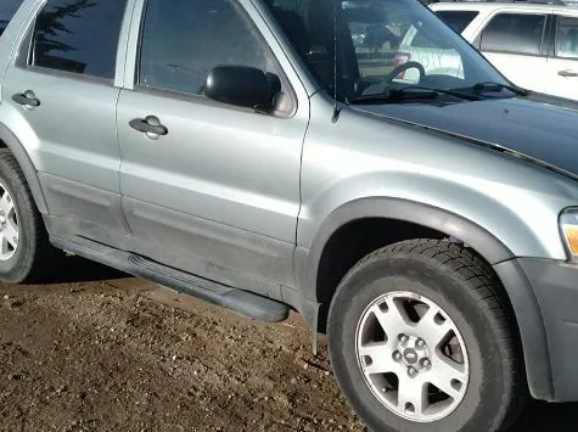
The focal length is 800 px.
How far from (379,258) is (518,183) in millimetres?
638

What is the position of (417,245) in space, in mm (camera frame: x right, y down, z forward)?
(500, 113, 3086)

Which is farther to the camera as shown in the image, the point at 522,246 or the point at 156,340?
the point at 156,340

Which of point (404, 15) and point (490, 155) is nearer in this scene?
point (490, 155)

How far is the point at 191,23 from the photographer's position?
3951 mm

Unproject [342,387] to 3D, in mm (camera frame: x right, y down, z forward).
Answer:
(226, 721, 3374)

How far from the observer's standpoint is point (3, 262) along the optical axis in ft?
16.7

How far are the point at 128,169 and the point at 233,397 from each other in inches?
50.1

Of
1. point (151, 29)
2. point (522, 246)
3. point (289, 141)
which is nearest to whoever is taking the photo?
point (522, 246)

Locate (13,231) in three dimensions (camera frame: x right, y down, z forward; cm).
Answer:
(-166, 10, 502)

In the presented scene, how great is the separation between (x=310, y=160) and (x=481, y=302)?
96cm

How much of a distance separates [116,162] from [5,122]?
1.01m

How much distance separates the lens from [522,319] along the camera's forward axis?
2.80 meters

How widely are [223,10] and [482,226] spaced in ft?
5.64

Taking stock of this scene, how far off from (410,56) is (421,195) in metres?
1.35

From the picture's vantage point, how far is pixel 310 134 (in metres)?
3.37

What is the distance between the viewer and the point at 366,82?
367 cm

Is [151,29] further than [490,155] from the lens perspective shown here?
Yes

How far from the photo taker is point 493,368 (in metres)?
2.87

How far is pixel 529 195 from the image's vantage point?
2.79m

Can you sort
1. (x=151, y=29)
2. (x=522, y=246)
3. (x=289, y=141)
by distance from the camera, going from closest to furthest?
(x=522, y=246), (x=289, y=141), (x=151, y=29)

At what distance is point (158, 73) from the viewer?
4039mm

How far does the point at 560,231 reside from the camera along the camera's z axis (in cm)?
273
